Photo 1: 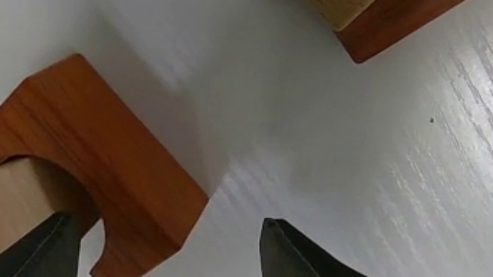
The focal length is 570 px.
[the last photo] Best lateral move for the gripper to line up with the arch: left.
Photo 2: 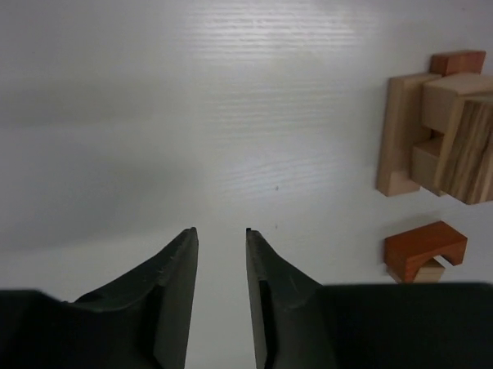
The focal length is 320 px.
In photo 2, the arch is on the right.
